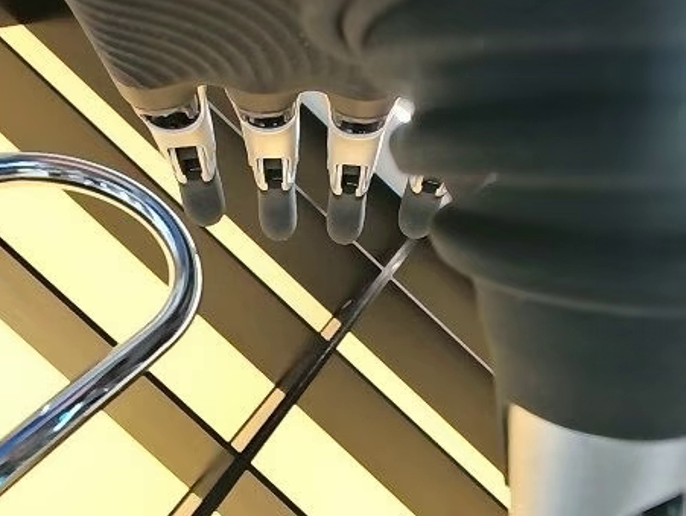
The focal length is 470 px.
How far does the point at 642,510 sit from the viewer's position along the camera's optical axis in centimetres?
7.3

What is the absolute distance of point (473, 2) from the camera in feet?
0.179

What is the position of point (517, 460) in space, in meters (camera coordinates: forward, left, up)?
(0.080, -0.030, -0.034)

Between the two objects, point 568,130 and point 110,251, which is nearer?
point 568,130

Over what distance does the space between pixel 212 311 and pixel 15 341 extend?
231mm

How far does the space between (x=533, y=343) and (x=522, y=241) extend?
15mm

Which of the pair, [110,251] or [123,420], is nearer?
[123,420]

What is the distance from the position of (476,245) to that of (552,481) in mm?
41

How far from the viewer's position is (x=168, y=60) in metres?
0.094

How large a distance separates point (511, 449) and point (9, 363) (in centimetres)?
56.3

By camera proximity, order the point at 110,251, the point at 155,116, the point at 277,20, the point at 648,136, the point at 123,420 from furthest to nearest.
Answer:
1. the point at 110,251
2. the point at 123,420
3. the point at 155,116
4. the point at 277,20
5. the point at 648,136

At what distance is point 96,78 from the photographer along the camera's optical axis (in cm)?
78.3

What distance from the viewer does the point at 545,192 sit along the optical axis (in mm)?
60

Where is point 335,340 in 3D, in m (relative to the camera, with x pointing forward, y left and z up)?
(0.603, 0.010, -0.105)

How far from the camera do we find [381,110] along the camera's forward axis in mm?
151

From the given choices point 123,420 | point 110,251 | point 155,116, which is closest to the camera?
point 155,116

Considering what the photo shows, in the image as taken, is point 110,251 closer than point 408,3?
No

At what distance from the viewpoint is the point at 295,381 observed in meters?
0.554

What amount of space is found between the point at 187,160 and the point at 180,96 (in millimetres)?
42

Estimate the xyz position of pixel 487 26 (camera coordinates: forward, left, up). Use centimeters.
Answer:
(5.5, -1.5, 2.4)

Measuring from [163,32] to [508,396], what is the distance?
0.276 ft

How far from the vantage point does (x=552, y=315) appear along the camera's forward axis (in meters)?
0.065

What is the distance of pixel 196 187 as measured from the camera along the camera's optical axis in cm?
16.3
